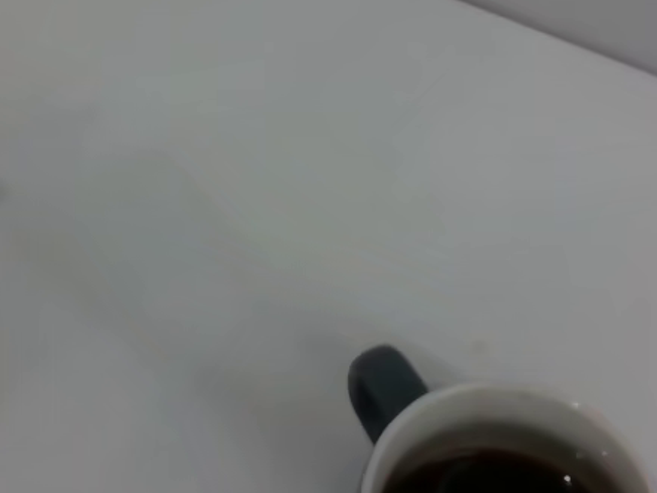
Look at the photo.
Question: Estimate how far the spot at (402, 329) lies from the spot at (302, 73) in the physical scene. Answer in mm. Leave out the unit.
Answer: 163

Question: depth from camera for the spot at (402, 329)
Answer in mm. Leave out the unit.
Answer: 374

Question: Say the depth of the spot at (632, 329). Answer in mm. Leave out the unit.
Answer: 370

